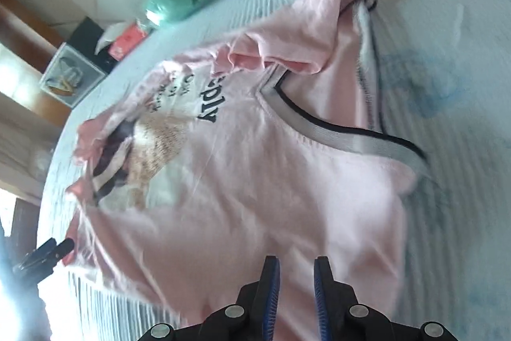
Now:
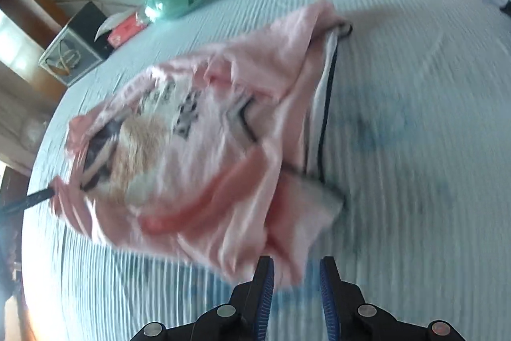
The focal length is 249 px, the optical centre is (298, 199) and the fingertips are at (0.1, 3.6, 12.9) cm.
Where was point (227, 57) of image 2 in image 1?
[251, 36]
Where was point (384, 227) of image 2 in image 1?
[463, 189]
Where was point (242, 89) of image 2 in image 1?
[273, 66]
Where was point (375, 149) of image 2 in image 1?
[434, 110]
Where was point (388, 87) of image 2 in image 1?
[430, 51]
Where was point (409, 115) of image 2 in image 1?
[458, 75]
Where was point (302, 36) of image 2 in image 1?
[330, 8]
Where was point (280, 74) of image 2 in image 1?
[314, 46]
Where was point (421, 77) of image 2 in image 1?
[457, 41]
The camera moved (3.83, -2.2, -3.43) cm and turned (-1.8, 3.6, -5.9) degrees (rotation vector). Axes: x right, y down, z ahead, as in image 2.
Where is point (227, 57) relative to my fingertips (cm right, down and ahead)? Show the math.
Same point in image 1: (251, 36)
Lens distortion: too large to triangulate
Depth by eye: about 25.2 cm
Right of the camera: about -8.4 cm
Down from the camera: about -16.9 cm
Offset = (right, down, depth) - fingertips = (-8.4, -16.9, 25.2) - (0.1, 3.6, 12.9) = (-8.5, -20.5, 12.3) cm
Between the fingers? no
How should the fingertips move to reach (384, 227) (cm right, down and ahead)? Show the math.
Same point in image 1: (463, 189)
Lens distortion: too large to triangulate
Depth by eye: about 18.6 cm
Right of the camera: about 6.7 cm
Down from the camera: about 2.2 cm
Offset = (right, down, depth) - fingertips = (6.7, 2.2, 18.6) - (0.1, 3.6, 12.9) = (6.6, -1.4, 5.7) cm
Between the fingers? no
